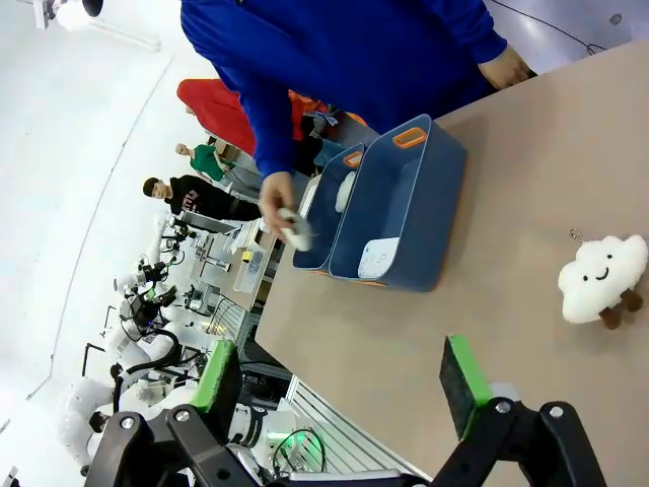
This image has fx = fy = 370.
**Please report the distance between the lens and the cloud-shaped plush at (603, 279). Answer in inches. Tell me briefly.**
10.1 inches or so.

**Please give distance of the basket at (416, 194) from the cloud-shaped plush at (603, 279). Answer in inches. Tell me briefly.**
roughly 11.2 inches

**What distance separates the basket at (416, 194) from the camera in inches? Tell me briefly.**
Around 19.4 inches.

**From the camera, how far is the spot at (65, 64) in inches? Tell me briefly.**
Roughly 146.3 inches from the viewpoint.

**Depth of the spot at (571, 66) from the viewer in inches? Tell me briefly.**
15.7 inches, roughly.

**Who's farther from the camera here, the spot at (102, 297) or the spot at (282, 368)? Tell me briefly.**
That would be the spot at (102, 297).

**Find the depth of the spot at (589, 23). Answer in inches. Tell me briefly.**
About 46.5 inches.

